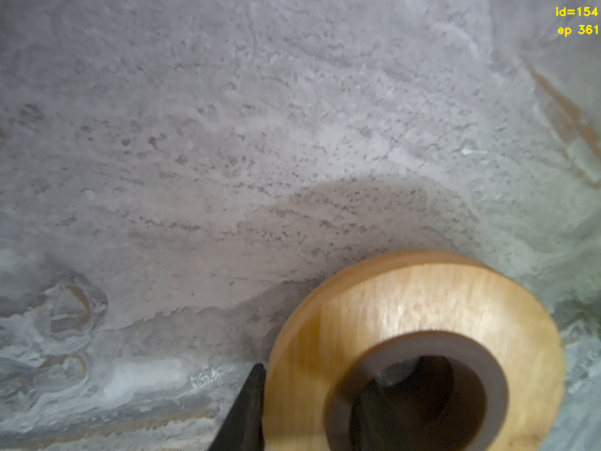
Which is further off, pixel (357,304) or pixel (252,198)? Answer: pixel (252,198)
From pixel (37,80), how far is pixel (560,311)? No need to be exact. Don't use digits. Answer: twenty-one centimetres
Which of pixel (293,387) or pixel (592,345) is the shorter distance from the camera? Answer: pixel (293,387)
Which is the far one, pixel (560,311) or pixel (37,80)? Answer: pixel (560,311)
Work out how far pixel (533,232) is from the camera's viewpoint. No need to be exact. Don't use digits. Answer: ten centimetres
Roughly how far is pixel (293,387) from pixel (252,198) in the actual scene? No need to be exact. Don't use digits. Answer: six centimetres
